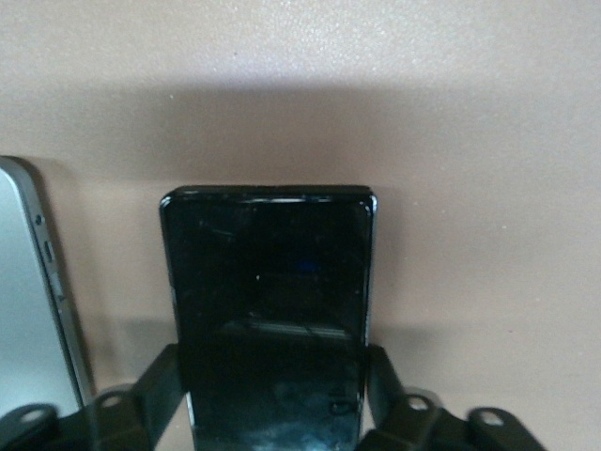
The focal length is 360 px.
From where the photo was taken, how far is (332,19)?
105mm

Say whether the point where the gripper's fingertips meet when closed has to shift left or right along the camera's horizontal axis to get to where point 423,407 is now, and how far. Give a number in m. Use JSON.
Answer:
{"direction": "right", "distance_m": 0.046}

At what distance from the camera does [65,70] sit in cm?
11.2

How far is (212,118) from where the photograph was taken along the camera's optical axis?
4.55 inches

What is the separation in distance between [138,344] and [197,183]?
7.4cm

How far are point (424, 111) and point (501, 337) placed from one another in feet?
0.30

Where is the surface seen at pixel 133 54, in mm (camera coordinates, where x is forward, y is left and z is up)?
(110, 52, 53)

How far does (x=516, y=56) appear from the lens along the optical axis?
0.348 ft

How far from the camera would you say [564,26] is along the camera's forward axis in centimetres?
10.3

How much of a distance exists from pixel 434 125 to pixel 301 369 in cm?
9.5

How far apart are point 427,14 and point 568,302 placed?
0.371ft

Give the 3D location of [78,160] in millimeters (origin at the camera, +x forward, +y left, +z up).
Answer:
(122, 76, 23)

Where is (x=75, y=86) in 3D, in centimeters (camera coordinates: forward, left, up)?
(11.4, 7.2, 4.4)

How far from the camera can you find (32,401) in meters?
0.15

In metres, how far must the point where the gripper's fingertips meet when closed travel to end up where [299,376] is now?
0.03

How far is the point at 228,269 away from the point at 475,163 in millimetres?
88

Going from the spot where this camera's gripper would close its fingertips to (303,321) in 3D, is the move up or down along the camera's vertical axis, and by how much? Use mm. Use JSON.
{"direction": "up", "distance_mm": 27}

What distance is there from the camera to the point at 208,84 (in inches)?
4.41

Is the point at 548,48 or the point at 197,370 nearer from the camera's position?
the point at 548,48

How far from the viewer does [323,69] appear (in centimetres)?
10.9

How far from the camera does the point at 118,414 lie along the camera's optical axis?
0.10 meters

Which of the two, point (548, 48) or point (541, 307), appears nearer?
point (548, 48)

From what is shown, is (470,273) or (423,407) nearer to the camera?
(423,407)

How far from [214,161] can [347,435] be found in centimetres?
11.4

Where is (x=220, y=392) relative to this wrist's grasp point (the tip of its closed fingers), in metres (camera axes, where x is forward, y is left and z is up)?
(-0.028, 0.020, -0.003)
